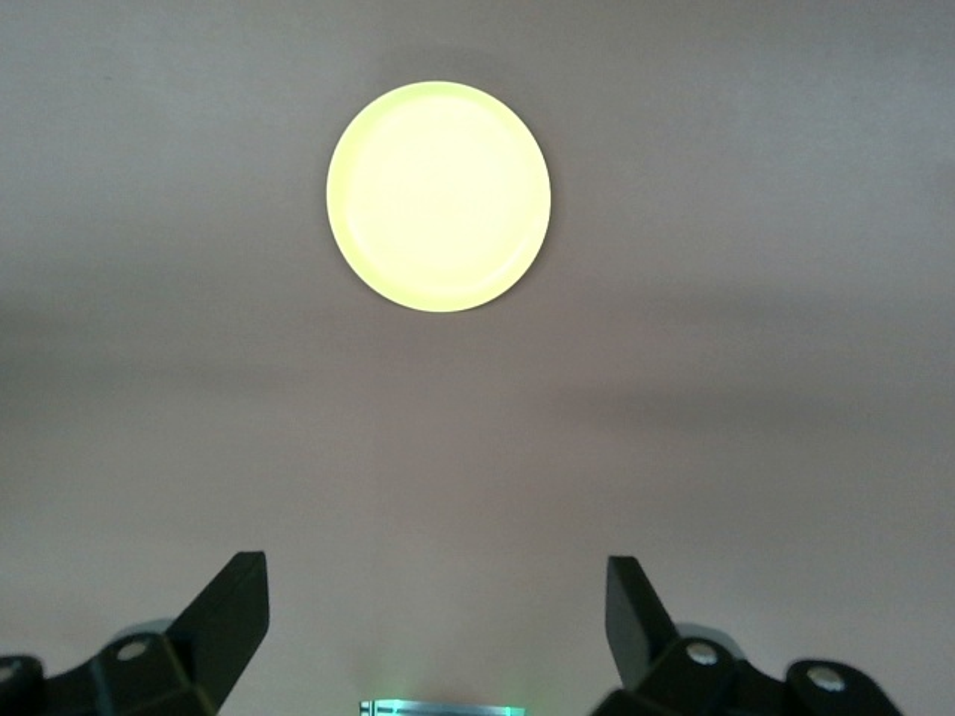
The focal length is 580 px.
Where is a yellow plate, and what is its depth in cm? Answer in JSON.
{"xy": [439, 182], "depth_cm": 48.2}
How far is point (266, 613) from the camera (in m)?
0.156
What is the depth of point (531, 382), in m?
0.541
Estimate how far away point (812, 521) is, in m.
0.583
